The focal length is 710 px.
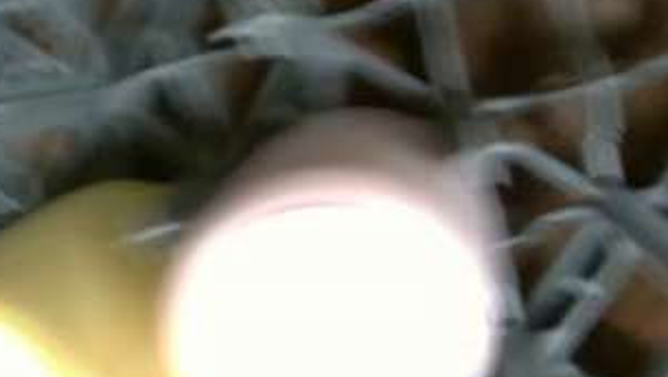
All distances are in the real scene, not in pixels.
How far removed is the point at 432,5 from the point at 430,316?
0.116 metres

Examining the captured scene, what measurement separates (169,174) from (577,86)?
5.24 inches

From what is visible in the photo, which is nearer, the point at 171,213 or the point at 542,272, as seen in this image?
the point at 171,213

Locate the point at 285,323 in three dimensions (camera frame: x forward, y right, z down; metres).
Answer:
(0.141, -0.010, 0.027)

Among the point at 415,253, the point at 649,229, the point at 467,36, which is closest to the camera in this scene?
the point at 415,253

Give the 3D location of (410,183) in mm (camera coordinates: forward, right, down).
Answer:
(146, 15, -1)

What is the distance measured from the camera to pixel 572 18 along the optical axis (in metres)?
0.220

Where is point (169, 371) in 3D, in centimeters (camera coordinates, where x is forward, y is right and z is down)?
(16.7, -3.9, 4.3)

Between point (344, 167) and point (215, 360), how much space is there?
4.7 centimetres

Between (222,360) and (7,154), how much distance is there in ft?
0.462

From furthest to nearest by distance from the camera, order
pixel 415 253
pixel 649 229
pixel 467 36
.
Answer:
1. pixel 467 36
2. pixel 649 229
3. pixel 415 253

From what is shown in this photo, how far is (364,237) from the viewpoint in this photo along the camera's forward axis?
0.445 ft

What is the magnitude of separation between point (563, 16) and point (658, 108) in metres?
0.040

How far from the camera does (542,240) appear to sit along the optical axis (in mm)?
229

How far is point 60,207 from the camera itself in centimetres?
18.5

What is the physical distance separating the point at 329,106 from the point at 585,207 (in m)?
0.084

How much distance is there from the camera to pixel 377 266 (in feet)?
0.448

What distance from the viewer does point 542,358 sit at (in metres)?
0.235

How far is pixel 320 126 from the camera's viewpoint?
0.672 ft

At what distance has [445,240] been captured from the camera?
0.136 metres

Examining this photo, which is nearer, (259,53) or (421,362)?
(421,362)

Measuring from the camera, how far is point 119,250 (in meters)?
0.167

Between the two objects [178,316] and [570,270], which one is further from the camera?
[570,270]
